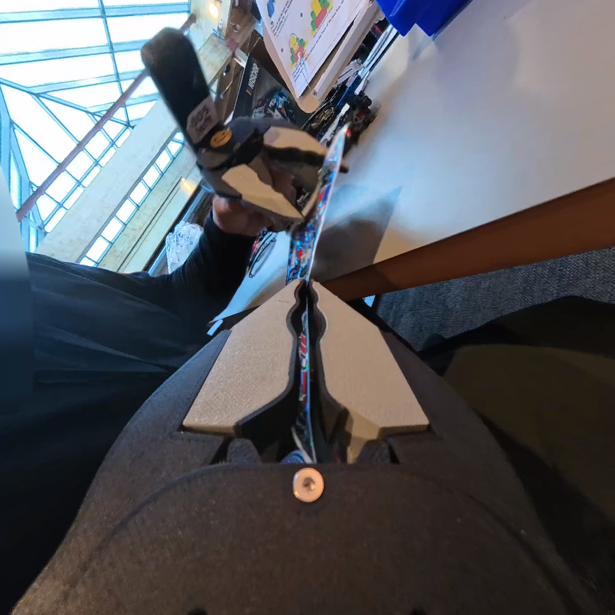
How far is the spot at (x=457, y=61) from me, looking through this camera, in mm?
Roughly 205 mm
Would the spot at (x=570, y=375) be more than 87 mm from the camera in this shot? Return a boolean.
True
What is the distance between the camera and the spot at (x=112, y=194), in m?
Roughly 4.900 m
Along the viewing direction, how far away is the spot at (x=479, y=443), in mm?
Roughly 61 mm
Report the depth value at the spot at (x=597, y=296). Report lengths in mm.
Roughly 606 mm
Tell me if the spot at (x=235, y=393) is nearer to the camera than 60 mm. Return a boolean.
False
